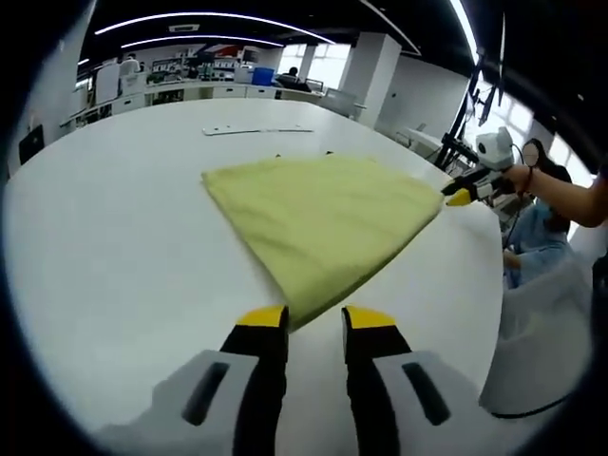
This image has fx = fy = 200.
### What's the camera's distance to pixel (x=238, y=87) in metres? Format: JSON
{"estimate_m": 1.81}

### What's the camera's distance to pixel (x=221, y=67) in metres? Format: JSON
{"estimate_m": 3.88}

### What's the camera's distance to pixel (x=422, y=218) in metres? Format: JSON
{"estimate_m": 0.27}

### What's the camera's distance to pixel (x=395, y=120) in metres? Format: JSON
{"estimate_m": 4.40}

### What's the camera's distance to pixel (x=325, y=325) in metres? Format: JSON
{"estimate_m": 0.12}

